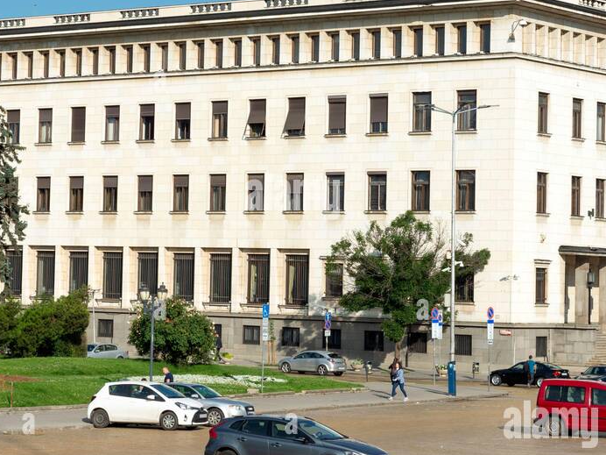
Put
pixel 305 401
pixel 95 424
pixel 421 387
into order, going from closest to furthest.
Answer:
pixel 95 424, pixel 305 401, pixel 421 387

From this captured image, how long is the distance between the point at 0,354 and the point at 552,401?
35938mm

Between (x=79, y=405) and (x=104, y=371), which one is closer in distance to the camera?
(x=79, y=405)

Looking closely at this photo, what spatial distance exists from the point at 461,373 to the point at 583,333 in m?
7.46

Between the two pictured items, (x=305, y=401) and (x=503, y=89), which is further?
(x=503, y=89)

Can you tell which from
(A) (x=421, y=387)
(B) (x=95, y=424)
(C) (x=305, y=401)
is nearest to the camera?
(B) (x=95, y=424)

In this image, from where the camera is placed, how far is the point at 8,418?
145ft

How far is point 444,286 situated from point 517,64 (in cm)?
1310

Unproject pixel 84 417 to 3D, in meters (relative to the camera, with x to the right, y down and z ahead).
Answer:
(-6.89, 5.99, 45.66)

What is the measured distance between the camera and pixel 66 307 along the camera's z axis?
72017 millimetres

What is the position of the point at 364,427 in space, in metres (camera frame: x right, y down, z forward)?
(1.91, 6.18, 44.88)

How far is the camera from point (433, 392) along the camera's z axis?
210 feet

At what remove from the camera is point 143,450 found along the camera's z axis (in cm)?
3687

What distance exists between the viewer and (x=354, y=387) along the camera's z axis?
211 feet

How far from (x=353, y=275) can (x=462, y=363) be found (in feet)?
29.0

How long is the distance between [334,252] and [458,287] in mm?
7456

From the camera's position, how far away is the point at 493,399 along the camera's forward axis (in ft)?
203

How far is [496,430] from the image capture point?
145 feet

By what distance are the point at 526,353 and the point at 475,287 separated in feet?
14.6

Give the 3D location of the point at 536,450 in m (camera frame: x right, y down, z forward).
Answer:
(6.11, 5.82, 37.98)

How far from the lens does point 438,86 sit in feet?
261

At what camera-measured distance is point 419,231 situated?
7455cm
